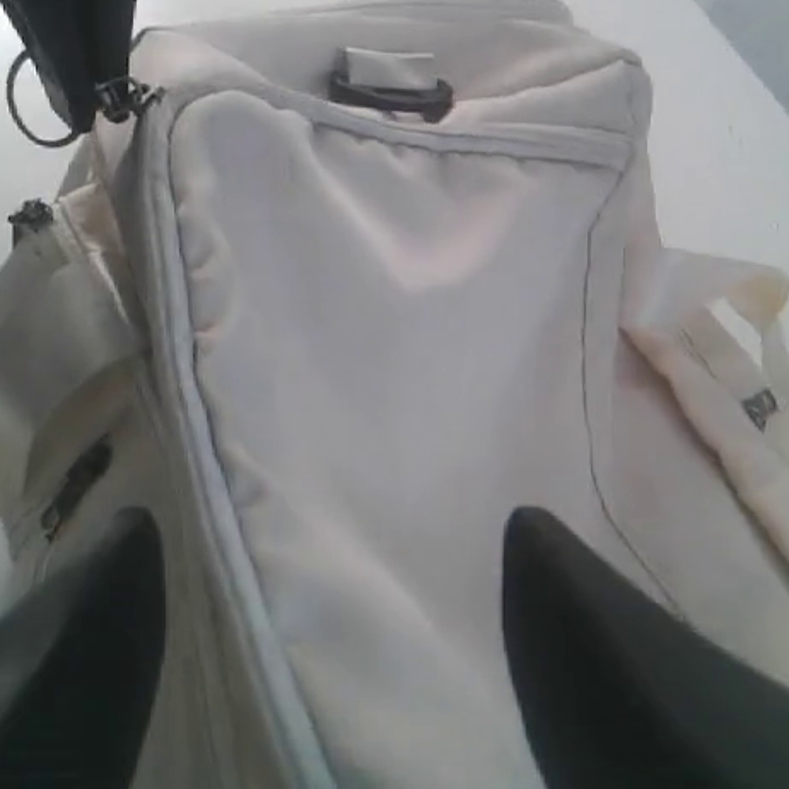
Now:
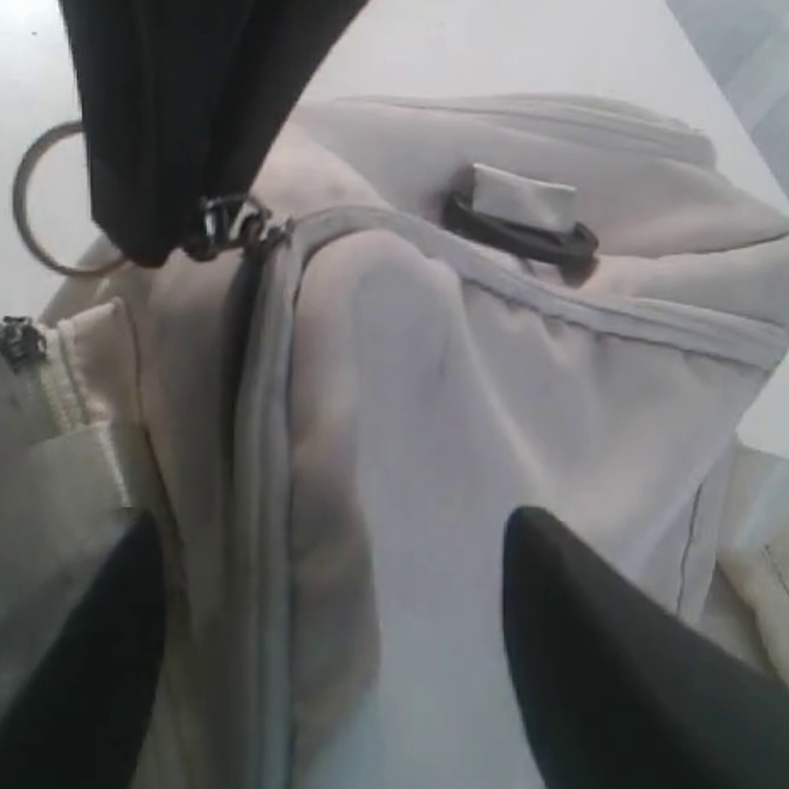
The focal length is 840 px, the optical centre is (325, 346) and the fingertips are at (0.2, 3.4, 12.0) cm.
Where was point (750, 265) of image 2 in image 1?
[580, 87]
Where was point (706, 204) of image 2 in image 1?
[548, 49]
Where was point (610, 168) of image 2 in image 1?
[464, 31]
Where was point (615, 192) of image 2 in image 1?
[472, 52]
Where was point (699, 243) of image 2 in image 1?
[542, 79]
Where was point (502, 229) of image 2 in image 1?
[373, 93]
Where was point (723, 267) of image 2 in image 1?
[556, 92]
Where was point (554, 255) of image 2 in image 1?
[415, 105]
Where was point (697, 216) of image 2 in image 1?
[541, 59]
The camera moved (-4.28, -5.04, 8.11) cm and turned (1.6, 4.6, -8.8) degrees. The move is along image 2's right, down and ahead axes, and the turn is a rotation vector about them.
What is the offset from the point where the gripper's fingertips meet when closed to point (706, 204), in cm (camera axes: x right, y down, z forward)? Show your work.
In image 1: (548, 49)
Lens distortion: small
With the camera's turn undone = (548, 49) rotated by (-1.6, -4.6, 8.8) degrees = (515, 112)
Disparity in x = 515 - 706 = -191 px
Pixels from centre = 515 - 325 = 190 px
Depth = (focal length · move right - pixels from centre · move ahead) / disparity = (840 · (-4.28) - 190 · 8.11) / (-191) = (-3595.2 - 1540.9) / (-191) = -5136.1 / (-191) = 26.9 cm
Right of the camera = (x - centre x) · depth / focal length = (706 - 325) · 26.9 / 840 = 12.2 cm
Down from the camera = (y - centre y) · depth / focal length = (204 - 346) · 26.9 / 840 = -4.5 cm
Offset = (right, down, depth) - fingertips = (12.2, -4.5, 26.9) - (0.2, 3.4, 12.0) = (12.0, -7.9, 14.9) cm
Would the fingertips close on that exact spot? no
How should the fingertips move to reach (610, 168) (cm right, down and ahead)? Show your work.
In image 1: (464, 31)
Lens distortion: small
With the camera's turn undone = (464, 31) rotated by (-1.6, -4.6, 8.8) degrees = (438, 80)
Disparity in x = 438 - 610 = -172 px
Pixels from centre = 438 - 325 = 113 px
Depth = (focal length · move right - pixels from centre · move ahead) / disparity = (840 · (-4.28) - 113 · 8.11) / (-172) = (-3595.2 - 916.43) / (-172) = -4511.63 / (-172) = 26.2 cm
Right of the camera = (x - centre x) · depth / focal length = (610 - 325) · 26.2 / 840 = 8.9 cm
Down from the camera = (y - centre y) · depth / focal length = (168 - 346) · 26.2 / 840 = -5.6 cm
Offset = (right, down, depth) - fingertips = (8.9, -5.6, 26.2) - (0.2, 3.4, 12.0) = (8.7, -9.0, 14.2) cm
Would the fingertips close on that exact spot? no
